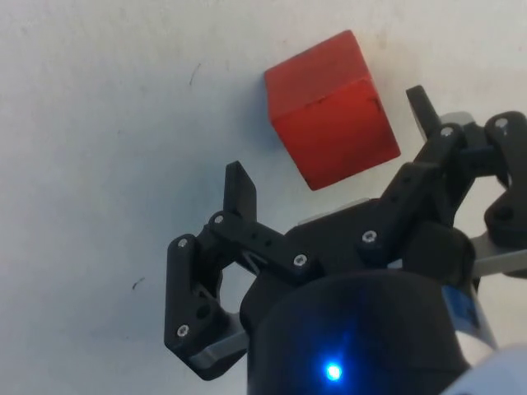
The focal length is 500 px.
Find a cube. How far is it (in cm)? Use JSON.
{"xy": [332, 107], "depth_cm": 22.2}
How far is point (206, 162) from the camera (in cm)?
30.2
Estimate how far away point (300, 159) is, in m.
0.240
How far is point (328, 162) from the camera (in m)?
0.242
